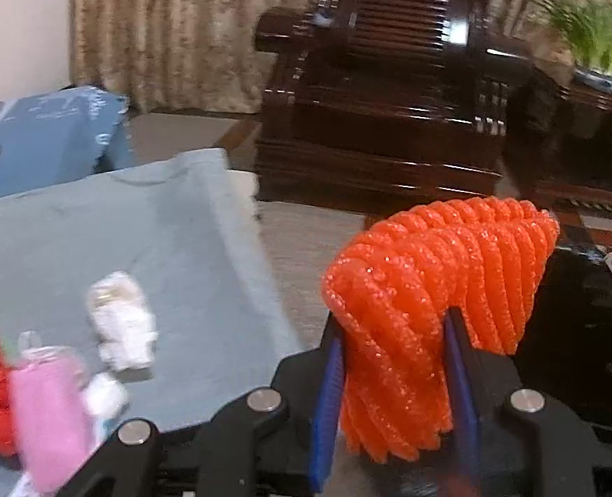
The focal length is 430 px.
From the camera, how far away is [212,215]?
411 millimetres

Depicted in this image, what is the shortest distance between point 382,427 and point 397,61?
174.9cm

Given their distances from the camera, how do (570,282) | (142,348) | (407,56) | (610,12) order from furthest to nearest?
(407,56)
(610,12)
(570,282)
(142,348)

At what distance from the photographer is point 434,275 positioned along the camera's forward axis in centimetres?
11.8

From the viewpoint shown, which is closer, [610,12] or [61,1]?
[610,12]

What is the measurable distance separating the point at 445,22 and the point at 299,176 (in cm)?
91.0

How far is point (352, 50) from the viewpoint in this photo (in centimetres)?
163.2

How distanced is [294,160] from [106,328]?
3.734ft

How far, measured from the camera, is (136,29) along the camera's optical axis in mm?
2013

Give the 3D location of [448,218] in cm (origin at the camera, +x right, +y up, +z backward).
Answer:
(4.8, 1.0, -14.1)

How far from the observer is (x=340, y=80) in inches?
59.02

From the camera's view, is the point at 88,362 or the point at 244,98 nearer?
the point at 88,362

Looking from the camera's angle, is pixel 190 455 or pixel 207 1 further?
pixel 207 1

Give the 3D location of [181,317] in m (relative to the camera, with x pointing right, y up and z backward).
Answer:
(-0.103, -0.056, -0.342)

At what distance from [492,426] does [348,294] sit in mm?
53

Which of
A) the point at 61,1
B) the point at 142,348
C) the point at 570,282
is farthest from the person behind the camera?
the point at 61,1

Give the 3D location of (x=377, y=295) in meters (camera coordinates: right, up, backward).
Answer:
(0.018, -0.012, -0.110)

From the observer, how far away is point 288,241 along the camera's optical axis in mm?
1301

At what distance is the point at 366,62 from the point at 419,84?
10.59 inches

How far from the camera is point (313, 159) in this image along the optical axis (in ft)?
4.440

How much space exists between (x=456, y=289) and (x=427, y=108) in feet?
4.215

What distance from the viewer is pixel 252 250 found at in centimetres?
38.6

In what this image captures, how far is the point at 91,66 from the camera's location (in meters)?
2.166
